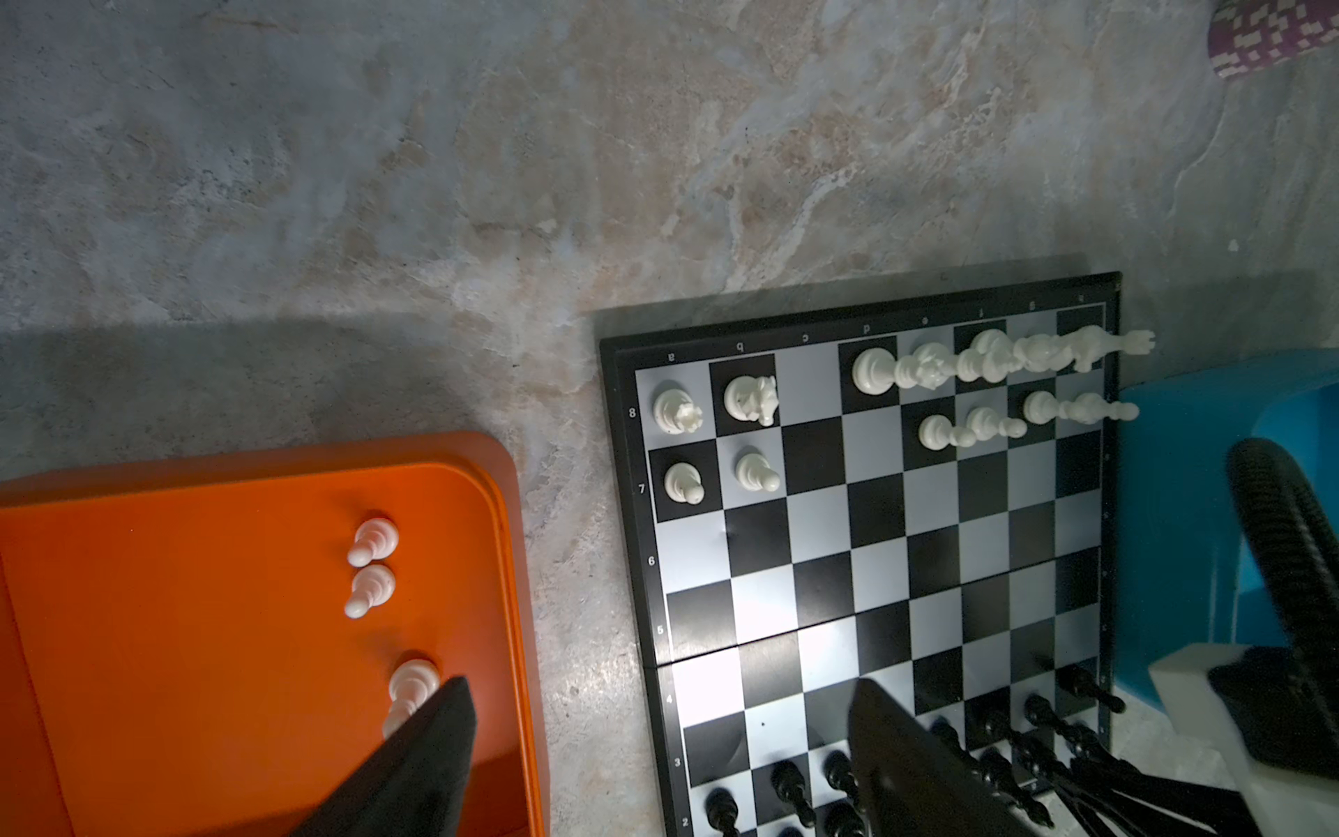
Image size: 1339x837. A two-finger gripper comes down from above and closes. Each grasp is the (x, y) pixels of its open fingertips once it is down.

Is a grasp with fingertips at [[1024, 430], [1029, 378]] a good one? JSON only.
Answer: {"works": false, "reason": "slips"}

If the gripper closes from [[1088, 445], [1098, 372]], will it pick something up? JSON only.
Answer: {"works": true}

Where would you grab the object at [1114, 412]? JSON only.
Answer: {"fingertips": [[1045, 459], [1120, 368]]}

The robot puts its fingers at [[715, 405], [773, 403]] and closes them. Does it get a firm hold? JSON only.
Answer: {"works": true}

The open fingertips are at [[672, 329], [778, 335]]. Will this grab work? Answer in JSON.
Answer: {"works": false, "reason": "misses"}

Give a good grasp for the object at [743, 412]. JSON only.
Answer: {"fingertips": [[739, 340], [749, 454]]}

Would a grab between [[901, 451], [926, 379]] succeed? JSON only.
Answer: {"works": false, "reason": "misses"}

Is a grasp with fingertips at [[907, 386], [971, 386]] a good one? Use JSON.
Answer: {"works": false, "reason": "misses"}

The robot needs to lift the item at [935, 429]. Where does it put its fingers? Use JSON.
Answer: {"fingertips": [[909, 447], [966, 413]]}

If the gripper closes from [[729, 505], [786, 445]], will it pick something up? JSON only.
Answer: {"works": true}

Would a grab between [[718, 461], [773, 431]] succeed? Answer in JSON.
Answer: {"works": false, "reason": "slips"}

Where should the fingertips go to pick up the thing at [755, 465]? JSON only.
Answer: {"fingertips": [[715, 476], [792, 462]]}

